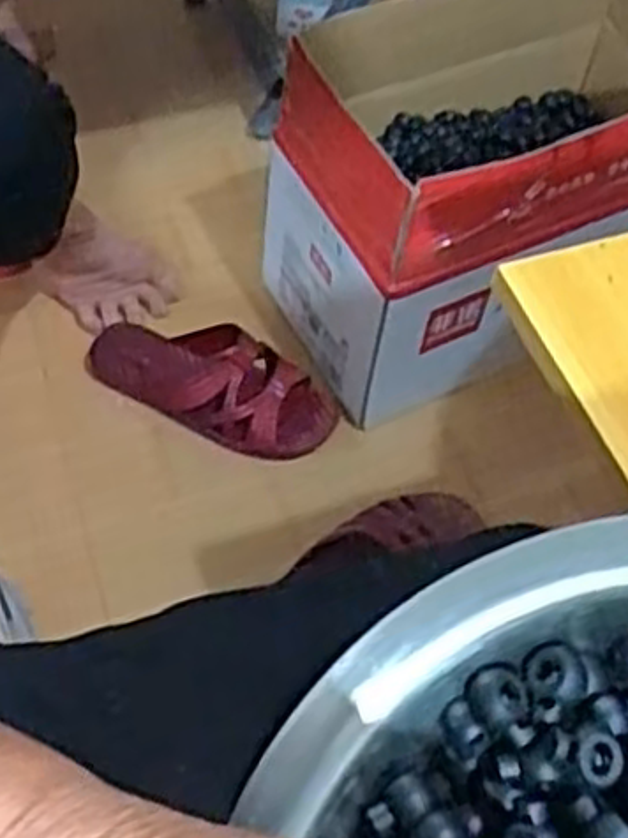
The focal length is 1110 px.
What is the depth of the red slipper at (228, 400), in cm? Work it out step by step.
Edges: (110, 326), (328, 440)
Actual size across the view ≈ 22.5 cm
Apparent size = √((328 − 110)² + (440 − 326)²) = 246 px
Distance from the camera = focal length × actual size ÷ apparent size = 1110 × 22.5 ÷ 246 = 101.5 cm
